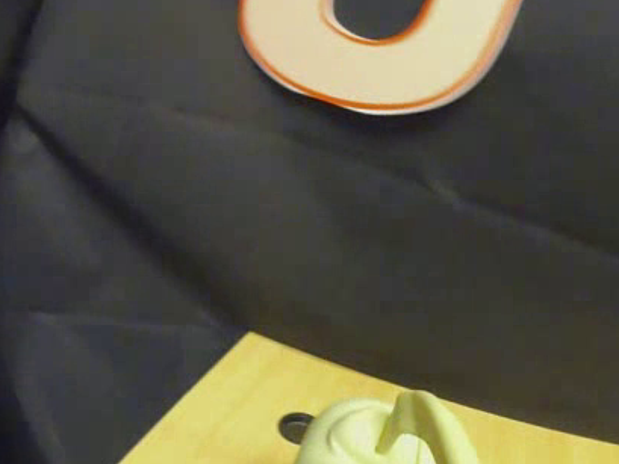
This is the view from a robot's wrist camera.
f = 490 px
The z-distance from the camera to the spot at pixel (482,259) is 48.3 cm.
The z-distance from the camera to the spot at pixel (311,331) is 65.9 cm.
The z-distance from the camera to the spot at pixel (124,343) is 74.3 cm.
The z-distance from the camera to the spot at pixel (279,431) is 55.2 cm.
